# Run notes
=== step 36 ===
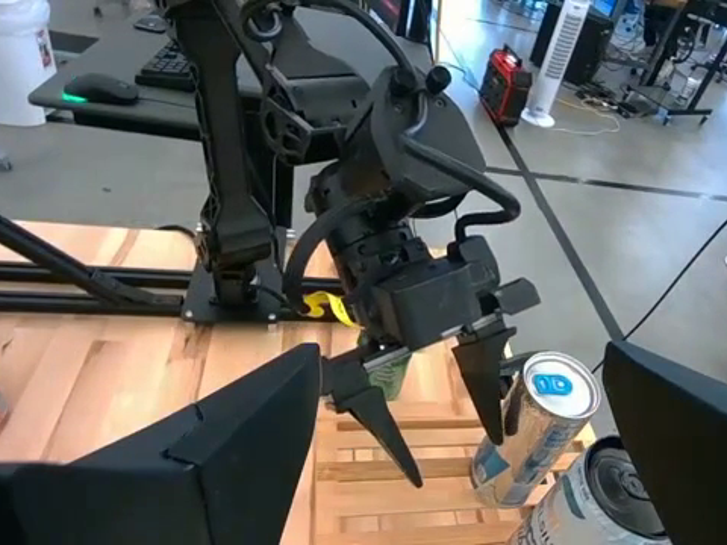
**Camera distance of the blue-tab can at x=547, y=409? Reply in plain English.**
Along the camera's viewing axis, the blue-tab can at x=547, y=409 is 30.4 cm out.

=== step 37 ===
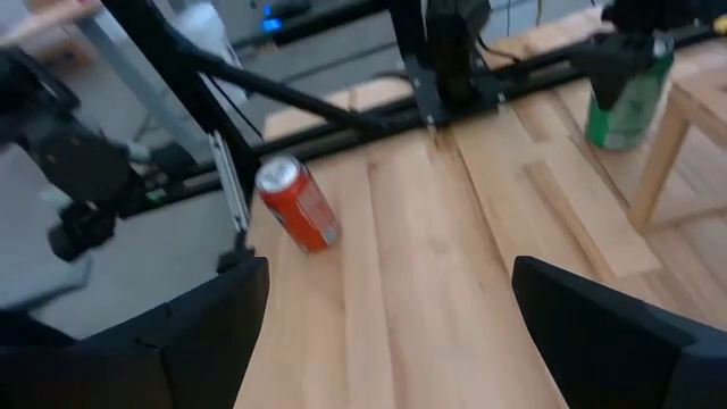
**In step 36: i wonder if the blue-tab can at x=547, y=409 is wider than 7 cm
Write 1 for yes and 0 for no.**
0

